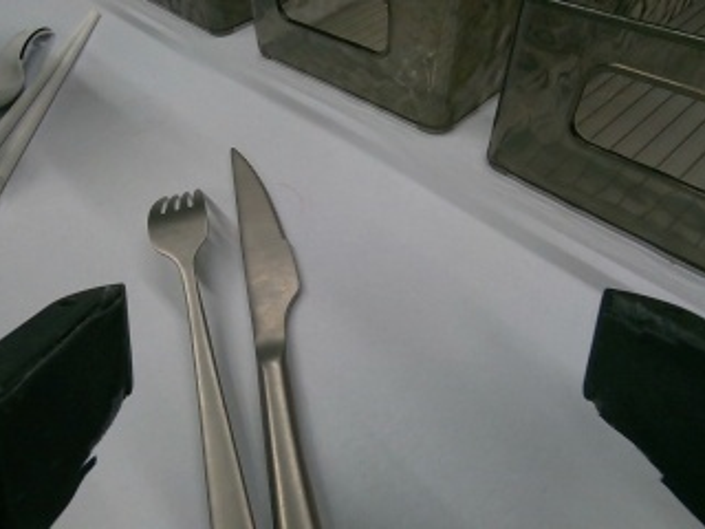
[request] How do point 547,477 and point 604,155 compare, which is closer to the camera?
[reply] Looking at point 547,477 and point 604,155, what sits nearer the lens is point 547,477.
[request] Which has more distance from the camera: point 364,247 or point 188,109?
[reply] Checking point 188,109 against point 364,247, the farther from the camera turns out to be point 188,109.
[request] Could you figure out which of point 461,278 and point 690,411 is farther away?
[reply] Of point 461,278 and point 690,411, the camera is farther from point 461,278.
